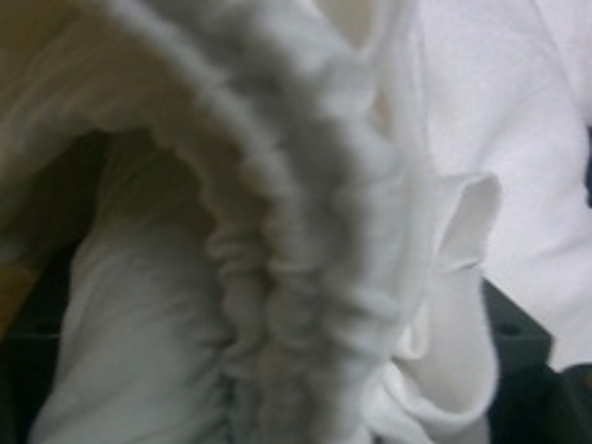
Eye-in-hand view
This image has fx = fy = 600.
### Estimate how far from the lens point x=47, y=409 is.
roughly 65 millimeters

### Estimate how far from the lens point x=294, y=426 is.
roughly 64 millimeters

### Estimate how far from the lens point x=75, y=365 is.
roughly 69 millimeters

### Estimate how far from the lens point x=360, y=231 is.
roughly 58 millimeters

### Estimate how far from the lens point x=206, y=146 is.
roughly 65 millimeters

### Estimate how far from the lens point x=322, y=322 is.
roughly 61 millimeters

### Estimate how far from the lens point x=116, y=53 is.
roughly 67 millimeters

